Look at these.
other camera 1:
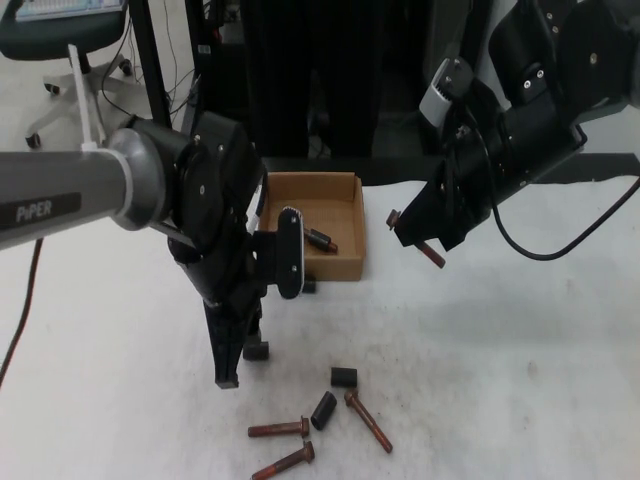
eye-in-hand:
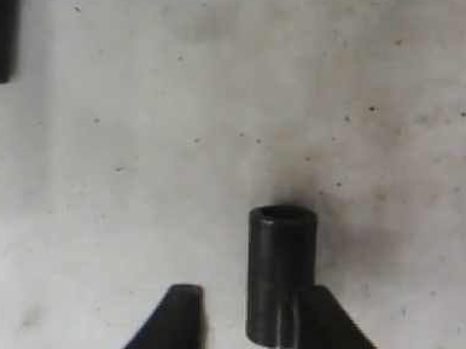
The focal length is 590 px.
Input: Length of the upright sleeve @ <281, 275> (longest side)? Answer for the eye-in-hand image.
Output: 37mm
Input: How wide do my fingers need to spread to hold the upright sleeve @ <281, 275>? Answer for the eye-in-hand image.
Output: 17mm
